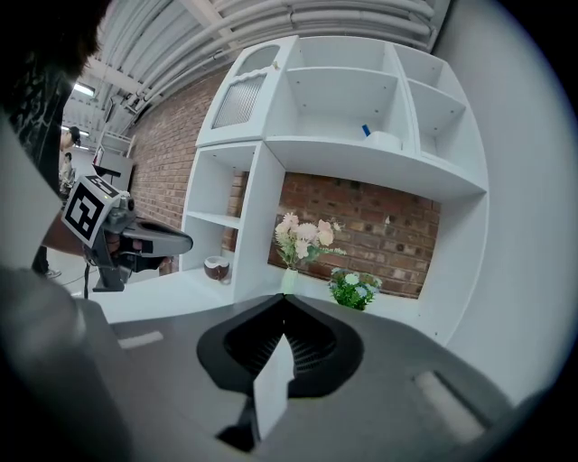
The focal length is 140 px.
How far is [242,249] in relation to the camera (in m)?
0.375

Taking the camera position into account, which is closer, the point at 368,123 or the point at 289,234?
the point at 289,234

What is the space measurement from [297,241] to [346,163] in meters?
0.281

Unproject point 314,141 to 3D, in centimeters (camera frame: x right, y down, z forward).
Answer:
(6.8, -21.7, 30.2)

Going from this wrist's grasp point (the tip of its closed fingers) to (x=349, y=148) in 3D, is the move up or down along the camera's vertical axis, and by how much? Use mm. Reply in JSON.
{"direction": "up", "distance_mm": 252}

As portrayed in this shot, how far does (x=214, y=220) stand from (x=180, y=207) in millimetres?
784

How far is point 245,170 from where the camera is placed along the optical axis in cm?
59.6

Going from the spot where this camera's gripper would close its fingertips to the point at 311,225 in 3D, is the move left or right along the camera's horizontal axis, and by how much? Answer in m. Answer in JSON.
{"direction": "right", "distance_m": 0.075}

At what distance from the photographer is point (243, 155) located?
0.430 metres

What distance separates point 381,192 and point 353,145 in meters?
0.361

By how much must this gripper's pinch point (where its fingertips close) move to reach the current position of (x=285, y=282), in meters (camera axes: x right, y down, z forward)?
(0.002, 0.137, 0.351)

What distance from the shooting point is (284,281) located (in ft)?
1.519

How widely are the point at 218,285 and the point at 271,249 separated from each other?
1.006ft

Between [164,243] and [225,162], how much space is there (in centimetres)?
48.7

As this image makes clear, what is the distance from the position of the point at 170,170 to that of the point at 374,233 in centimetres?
157.1

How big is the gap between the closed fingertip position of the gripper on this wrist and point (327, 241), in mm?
269

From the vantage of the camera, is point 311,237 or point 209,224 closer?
point 311,237

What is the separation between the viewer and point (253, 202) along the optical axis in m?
0.379

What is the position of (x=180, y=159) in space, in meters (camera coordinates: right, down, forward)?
(-0.897, -0.582, 0.899)

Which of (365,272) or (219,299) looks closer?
(219,299)

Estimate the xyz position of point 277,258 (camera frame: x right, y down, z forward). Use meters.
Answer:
(-0.047, 0.149, 0.668)

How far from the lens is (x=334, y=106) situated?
0.455 meters

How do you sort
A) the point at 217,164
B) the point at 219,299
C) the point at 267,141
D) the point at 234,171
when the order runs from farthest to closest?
the point at 234,171 → the point at 217,164 → the point at 219,299 → the point at 267,141

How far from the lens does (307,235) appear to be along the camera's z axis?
0.371 metres

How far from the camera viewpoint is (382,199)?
525 millimetres

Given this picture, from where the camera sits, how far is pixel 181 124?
932 millimetres

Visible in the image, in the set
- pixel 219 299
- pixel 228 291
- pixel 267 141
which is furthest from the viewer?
pixel 228 291
